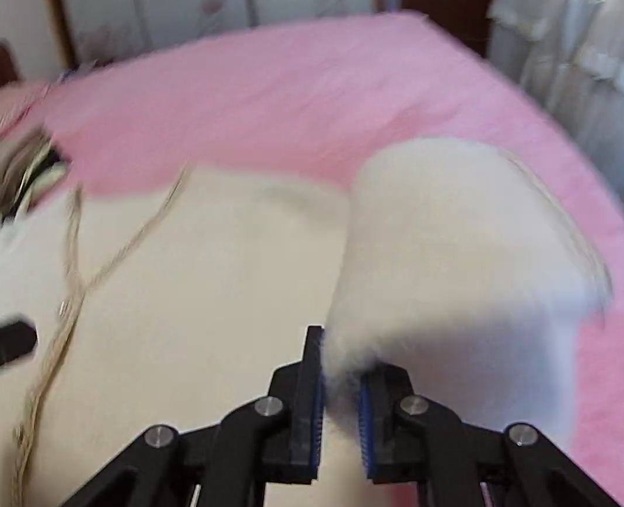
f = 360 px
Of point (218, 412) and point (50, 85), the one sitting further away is point (50, 85).
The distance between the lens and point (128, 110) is 70.5 centimetres.
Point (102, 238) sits 35.2 centimetres from the camera.
